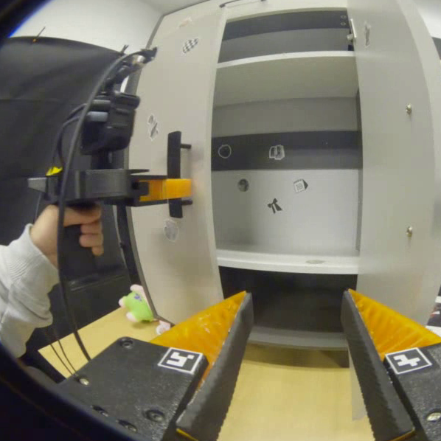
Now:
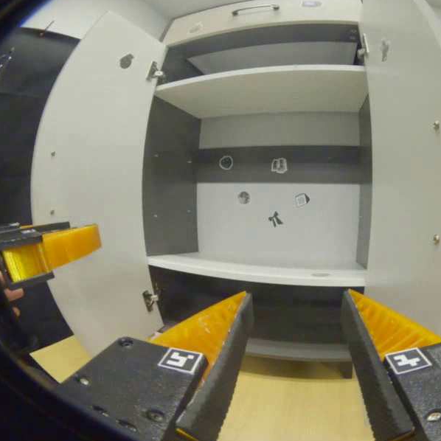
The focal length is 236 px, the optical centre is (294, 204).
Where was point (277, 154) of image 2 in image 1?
[274, 141]
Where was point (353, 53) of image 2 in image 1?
[344, 39]
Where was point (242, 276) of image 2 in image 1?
[241, 264]
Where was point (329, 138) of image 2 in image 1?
[325, 124]
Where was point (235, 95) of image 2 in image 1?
[228, 85]
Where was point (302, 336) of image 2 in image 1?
[300, 322]
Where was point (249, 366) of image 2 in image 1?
[249, 354]
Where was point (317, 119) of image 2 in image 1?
[313, 106]
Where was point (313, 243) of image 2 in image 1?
[312, 229]
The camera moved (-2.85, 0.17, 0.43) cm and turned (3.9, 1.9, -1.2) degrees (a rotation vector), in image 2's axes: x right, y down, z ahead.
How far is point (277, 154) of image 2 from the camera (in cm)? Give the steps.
In image 1: (274, 141)
Lens distortion: too large to triangulate
Depth by eye ≈ 69.6 cm
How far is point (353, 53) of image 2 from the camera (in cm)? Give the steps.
In image 1: (344, 39)
Lens distortion: too large to triangulate
Depth by eye ≈ 51.5 cm
